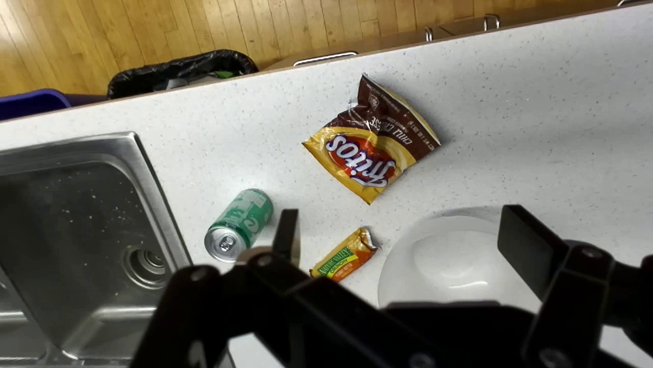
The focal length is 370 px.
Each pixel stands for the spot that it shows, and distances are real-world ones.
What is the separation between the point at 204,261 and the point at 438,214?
374 millimetres

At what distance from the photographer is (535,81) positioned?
41.5cm

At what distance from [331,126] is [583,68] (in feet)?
0.92

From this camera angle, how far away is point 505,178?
46.7 cm

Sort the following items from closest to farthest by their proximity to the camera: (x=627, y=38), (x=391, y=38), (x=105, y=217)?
(x=627, y=38), (x=105, y=217), (x=391, y=38)

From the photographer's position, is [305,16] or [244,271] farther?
[305,16]

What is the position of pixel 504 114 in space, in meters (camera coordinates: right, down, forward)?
(0.204, -0.081, 0.436)

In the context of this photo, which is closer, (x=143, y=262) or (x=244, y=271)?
(x=244, y=271)

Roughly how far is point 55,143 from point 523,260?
2.169 feet

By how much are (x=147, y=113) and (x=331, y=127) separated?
0.885ft

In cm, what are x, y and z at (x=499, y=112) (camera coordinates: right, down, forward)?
(19.8, -8.4, 43.6)

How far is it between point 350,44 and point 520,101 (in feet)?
3.54

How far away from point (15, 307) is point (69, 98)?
57.2 centimetres

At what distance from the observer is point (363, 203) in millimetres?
514

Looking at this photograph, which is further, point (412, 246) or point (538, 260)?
point (412, 246)

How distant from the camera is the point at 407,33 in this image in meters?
1.28

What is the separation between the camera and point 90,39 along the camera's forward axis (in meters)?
1.58

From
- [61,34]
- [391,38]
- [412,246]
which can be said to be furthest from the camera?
[61,34]

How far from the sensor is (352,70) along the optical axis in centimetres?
44.7

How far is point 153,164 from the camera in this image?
557 millimetres

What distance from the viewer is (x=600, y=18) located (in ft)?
1.25

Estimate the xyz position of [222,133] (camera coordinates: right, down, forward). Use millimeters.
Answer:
(-146, -71, 514)

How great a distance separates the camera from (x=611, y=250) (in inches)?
18.99
